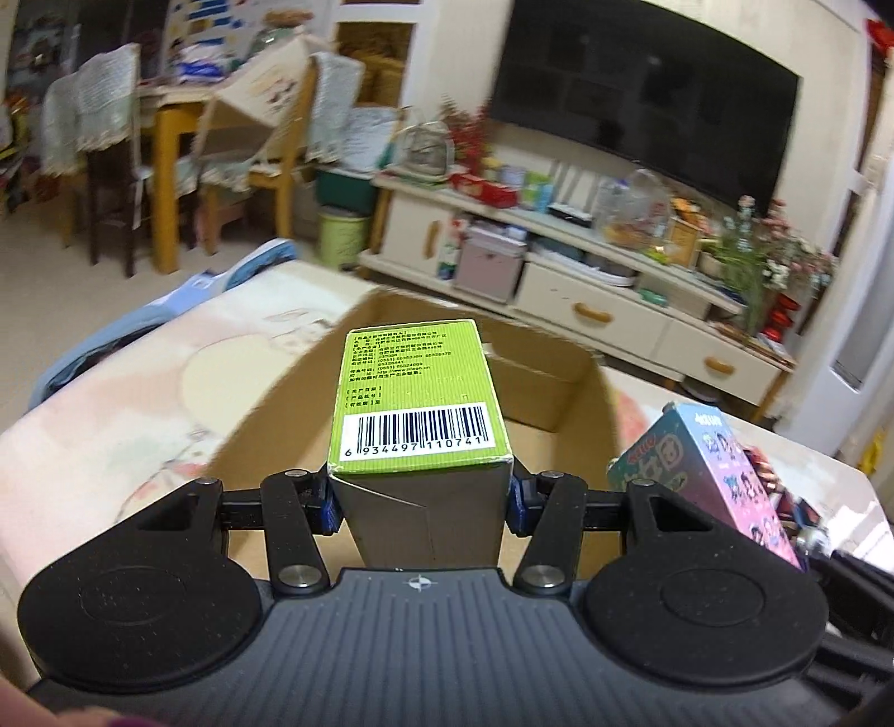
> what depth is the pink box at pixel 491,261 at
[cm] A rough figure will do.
It's 135 centimeters away.
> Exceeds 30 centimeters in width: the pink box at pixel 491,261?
no
